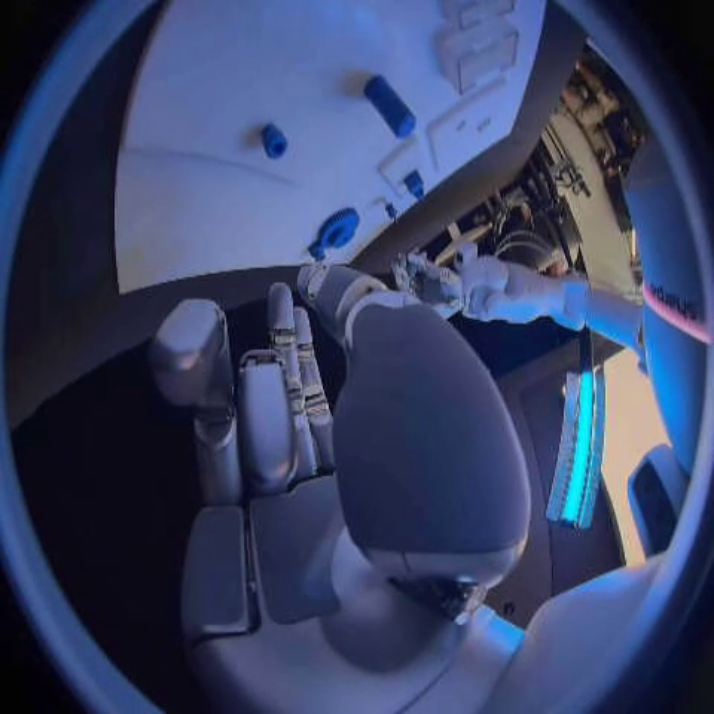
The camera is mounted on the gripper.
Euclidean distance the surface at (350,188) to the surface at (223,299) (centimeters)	19.5
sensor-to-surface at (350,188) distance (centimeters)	19.3
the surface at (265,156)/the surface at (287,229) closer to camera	surface at (265,156)
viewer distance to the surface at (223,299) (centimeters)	23.1
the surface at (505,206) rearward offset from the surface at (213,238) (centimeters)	77.7
